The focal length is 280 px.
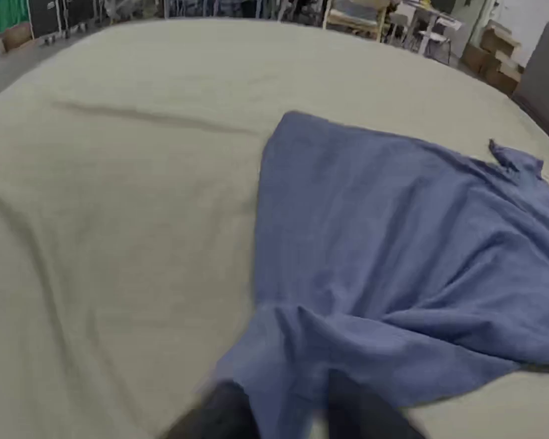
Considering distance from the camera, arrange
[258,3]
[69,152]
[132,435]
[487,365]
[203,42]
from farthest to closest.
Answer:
[258,3] → [203,42] → [69,152] → [487,365] → [132,435]

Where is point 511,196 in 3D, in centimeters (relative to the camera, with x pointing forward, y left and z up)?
(35.9, -38.8, 5.0)

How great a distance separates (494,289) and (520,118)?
3.284ft

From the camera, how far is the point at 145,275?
0.23m

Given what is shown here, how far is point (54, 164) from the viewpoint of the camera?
1.046 ft

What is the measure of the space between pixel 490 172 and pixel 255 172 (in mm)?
402

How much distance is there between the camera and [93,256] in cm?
23.5

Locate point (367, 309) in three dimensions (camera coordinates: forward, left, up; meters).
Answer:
(0.226, -0.080, -0.077)

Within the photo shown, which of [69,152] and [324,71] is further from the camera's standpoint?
[324,71]

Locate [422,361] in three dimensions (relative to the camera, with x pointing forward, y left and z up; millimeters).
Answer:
(191, -122, -115)

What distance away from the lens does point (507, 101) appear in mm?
924

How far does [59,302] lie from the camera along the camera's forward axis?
7.88 inches

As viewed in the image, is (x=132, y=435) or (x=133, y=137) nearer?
(x=132, y=435)

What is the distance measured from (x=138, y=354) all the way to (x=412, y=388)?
20.8cm

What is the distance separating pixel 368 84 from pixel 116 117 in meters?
0.53

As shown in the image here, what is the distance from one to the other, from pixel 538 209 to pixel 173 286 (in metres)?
0.55

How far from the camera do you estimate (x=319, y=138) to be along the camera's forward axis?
0.39m

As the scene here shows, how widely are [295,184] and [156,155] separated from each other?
0.589 feet

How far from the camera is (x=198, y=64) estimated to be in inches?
22.83

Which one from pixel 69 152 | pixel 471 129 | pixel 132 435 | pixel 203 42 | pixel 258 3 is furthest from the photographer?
pixel 258 3

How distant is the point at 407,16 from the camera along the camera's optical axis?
2779 mm

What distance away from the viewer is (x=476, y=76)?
3.86m
